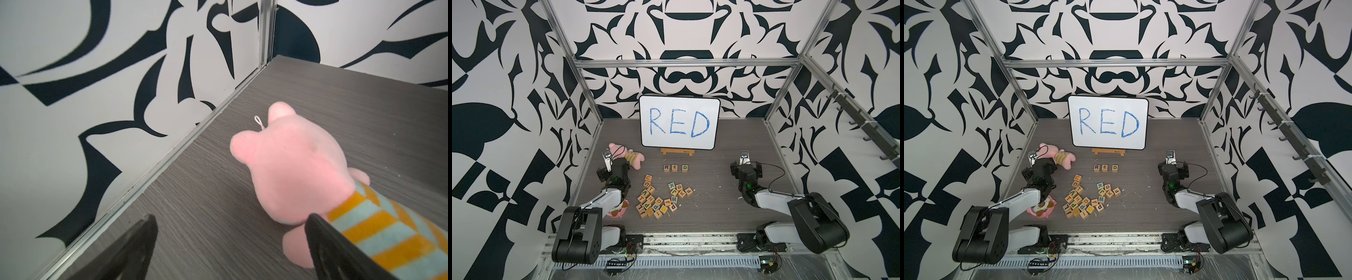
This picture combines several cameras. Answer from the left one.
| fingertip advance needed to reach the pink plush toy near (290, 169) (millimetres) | 51 |
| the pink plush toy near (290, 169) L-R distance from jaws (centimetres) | 6 right |
